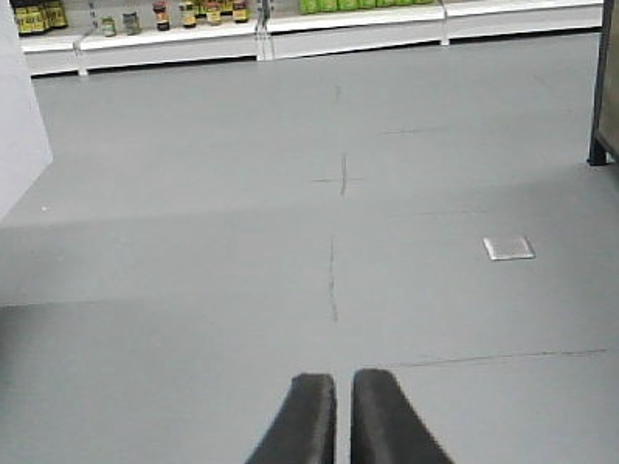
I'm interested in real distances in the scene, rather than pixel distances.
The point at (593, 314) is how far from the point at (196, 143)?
174.6 cm
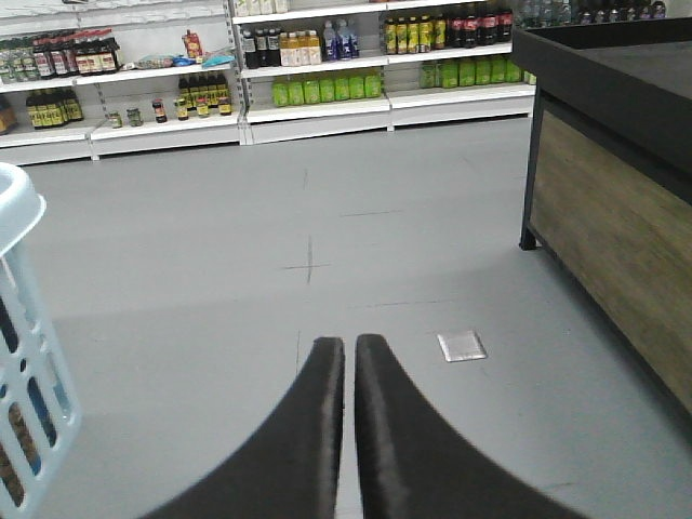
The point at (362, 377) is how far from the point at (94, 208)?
286.5 cm
